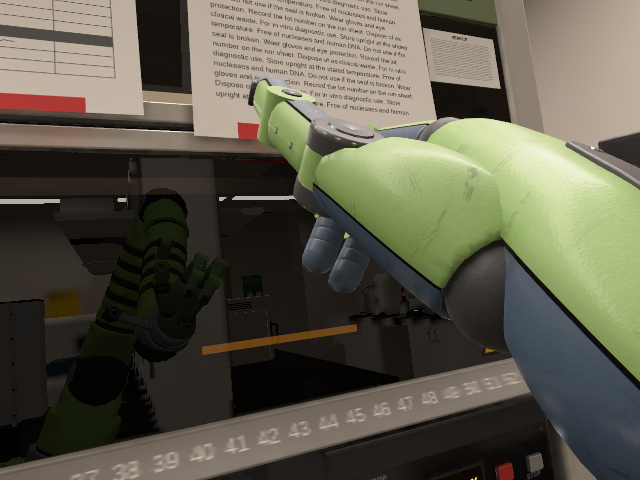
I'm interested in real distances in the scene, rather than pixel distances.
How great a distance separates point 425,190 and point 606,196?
0.098 feet

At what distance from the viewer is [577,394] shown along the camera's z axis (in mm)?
58

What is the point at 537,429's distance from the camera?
19.24 inches

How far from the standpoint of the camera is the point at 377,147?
0.103 meters

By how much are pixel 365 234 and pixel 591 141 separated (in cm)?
185.0

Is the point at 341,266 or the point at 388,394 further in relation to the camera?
the point at 388,394

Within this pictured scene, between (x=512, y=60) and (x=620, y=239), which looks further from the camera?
(x=512, y=60)

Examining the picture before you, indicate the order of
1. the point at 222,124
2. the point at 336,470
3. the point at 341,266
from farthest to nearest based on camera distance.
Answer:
the point at 336,470 > the point at 222,124 > the point at 341,266

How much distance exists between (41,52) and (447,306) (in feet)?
1.122

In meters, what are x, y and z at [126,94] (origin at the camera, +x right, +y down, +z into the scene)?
(-0.138, -0.104, 0.327)

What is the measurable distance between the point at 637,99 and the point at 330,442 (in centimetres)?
164.6

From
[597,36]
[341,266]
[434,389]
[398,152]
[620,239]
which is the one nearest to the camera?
[620,239]

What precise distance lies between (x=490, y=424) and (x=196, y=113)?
408 millimetres

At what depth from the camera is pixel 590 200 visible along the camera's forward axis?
6.9 cm

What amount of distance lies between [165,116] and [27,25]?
104 millimetres

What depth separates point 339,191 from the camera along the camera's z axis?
0.343 ft

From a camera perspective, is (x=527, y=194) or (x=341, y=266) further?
(x=341, y=266)

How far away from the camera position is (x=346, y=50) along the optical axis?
1.375 feet

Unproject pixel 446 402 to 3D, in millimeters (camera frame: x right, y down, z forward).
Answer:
(114, 147, 414)

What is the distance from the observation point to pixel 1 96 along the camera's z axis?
11.66 inches

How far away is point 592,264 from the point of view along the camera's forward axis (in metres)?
0.061

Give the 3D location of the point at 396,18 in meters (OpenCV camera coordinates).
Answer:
(0.076, -0.219, 0.451)

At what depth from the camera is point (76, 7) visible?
12.95 inches
